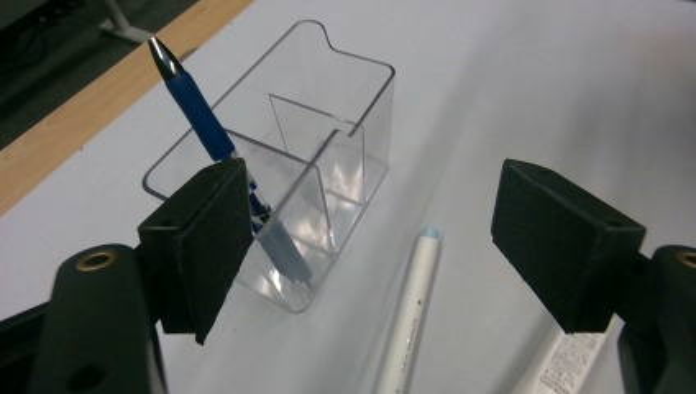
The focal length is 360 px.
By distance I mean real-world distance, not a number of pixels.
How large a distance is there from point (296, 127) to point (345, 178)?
50 millimetres

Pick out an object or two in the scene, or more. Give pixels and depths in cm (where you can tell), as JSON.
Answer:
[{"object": "blue pen", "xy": [197, 115], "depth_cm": 14.7}, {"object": "white pen", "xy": [411, 312], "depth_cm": 19.8}, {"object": "clear holder", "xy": [329, 123]}]

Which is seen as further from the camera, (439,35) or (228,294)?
(439,35)

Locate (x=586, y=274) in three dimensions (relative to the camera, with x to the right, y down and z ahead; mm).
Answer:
(50, 16, 74)

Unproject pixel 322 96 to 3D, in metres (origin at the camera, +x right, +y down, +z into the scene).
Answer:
(-0.017, -0.067, 0.237)

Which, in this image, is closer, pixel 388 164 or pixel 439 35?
pixel 388 164

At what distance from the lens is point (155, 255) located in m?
0.070

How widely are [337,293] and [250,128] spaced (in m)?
0.110

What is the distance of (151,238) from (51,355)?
0.024 m

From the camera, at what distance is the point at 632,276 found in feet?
0.238

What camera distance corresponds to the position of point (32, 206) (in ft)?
0.896

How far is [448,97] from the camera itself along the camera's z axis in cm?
30.2

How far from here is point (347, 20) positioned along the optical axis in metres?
0.375

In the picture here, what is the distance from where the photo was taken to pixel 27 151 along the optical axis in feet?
1.085

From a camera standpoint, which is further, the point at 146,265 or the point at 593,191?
the point at 593,191

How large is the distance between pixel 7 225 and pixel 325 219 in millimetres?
257

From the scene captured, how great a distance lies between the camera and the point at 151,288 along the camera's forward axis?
70 millimetres

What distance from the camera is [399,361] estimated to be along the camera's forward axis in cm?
18.6
